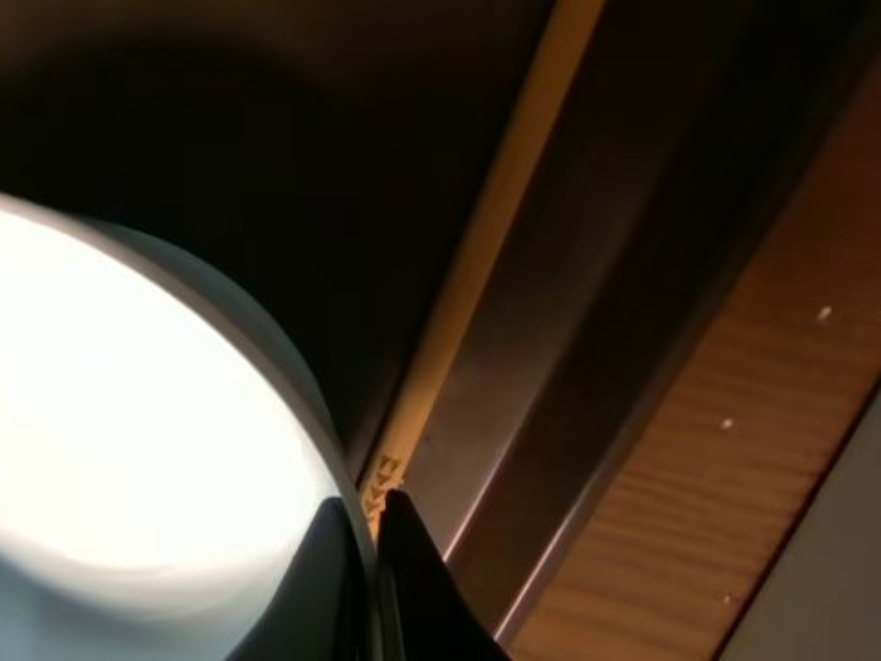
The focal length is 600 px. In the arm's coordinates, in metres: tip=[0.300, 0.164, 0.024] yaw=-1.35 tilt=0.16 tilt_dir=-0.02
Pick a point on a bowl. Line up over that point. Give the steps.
Bowl: at (50, 404)
Going straight down, the gripper lands at: (348, 441)
Offset right in the image ≈ -0.063 m
Offset up in the image ≈ 0.009 m
Image right, in the arm's axes = (cos(yaw), sin(yaw)) = (cos(-1.35), sin(-1.35)) = (0.219, -0.976)
Image up, in the arm's axes = (-sin(yaw), cos(yaw)) = (0.976, 0.219)
Move = offset right × image right + offset up × image up = -0.063 × (0.219, -0.976) + 0.009 × (0.976, 0.219) = (-0.005, 0.063) m
New position = tip + move = (0.300, 0.164) + (-0.005, 0.063) = (0.295, 0.227) m
Length of the move = √((-0.005)² + 0.063²) = 0.063 m
Lined up already (within 0.02 m)? 0.063 ≥ 0.02, so no
